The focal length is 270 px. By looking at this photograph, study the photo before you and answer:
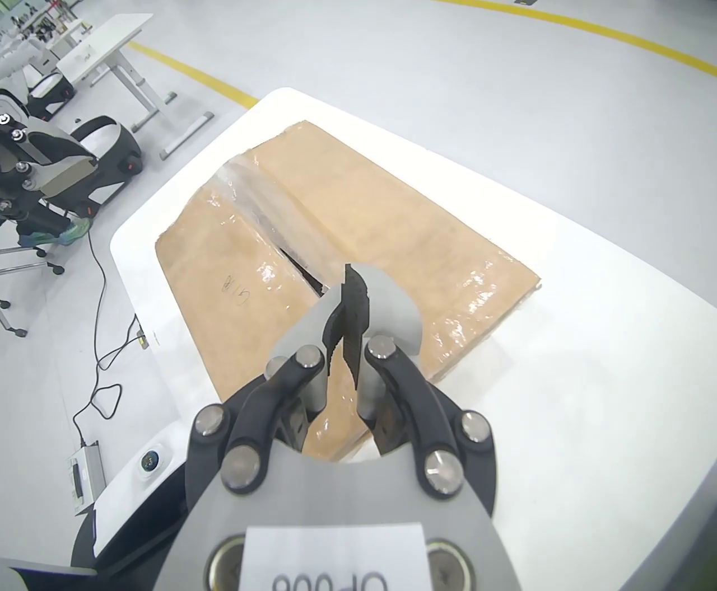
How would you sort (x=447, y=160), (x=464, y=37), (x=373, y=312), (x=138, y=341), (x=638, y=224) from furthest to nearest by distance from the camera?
(x=464, y=37)
(x=138, y=341)
(x=638, y=224)
(x=447, y=160)
(x=373, y=312)

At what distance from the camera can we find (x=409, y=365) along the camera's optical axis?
81 mm

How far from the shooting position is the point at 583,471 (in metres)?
0.253

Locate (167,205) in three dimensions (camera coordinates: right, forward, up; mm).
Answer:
(-430, 615, 178)

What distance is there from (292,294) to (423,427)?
181 mm

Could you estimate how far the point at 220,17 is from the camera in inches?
101.84

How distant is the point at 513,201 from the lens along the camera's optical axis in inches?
15.41

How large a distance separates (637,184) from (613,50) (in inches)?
35.66

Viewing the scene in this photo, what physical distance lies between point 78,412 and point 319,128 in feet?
5.620

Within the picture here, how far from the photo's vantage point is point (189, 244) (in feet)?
0.961

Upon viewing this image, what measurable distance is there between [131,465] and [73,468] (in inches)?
28.73

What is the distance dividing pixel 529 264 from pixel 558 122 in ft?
4.090

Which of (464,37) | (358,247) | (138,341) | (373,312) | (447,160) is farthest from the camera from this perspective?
(464,37)

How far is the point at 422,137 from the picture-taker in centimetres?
129.7

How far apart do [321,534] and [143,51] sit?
448.9cm

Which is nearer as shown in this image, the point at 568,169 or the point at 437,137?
the point at 568,169

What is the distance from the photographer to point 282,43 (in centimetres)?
201.1

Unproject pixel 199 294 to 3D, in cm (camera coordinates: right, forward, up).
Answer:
(-15.2, 26.5, -1.3)

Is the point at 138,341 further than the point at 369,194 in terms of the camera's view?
Yes

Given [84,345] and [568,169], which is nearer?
[568,169]

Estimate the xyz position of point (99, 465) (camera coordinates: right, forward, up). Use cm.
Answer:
(-106.0, 102.6, -77.7)

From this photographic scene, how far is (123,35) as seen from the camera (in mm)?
1317

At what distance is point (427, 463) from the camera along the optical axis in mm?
58
